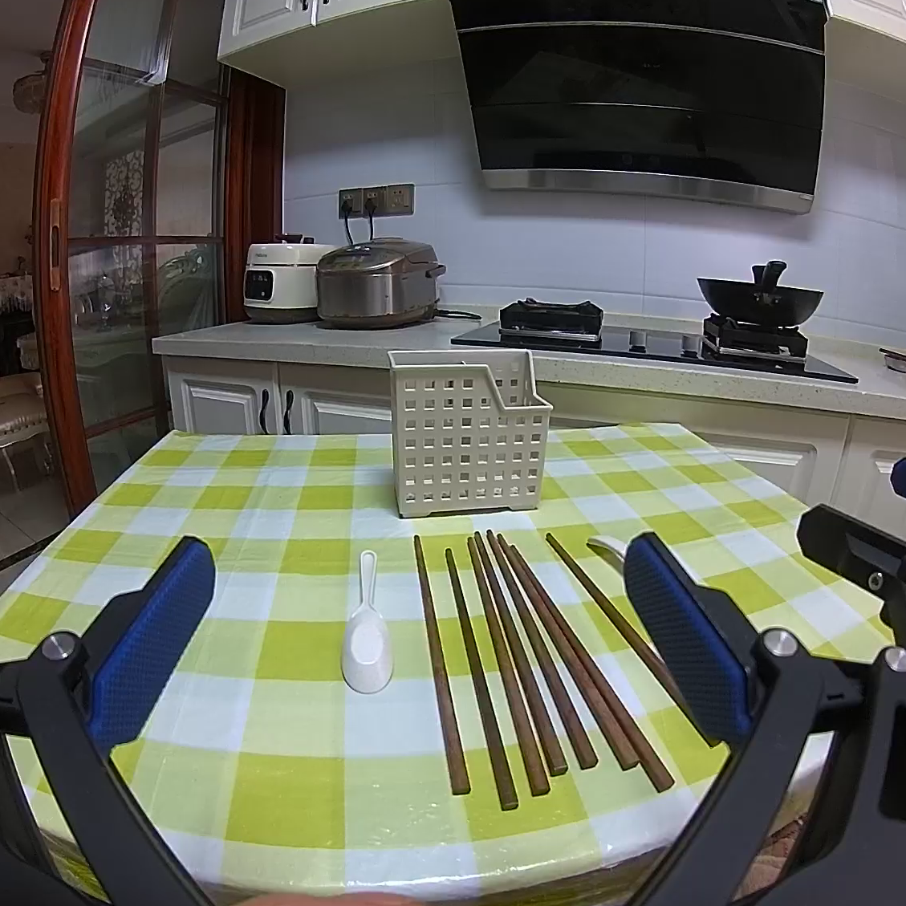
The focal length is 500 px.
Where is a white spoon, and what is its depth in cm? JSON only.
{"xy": [366, 643], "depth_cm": 27.6}
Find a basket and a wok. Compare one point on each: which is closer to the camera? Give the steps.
Basket: pixel (469, 414), depth ≈ 44.4 cm
Wok: pixel (758, 302), depth ≈ 79.4 cm
Depths: 44.4 < 79.4
Answer: basket
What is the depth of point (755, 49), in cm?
70.8
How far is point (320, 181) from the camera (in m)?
1.511
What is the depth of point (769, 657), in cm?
5.9
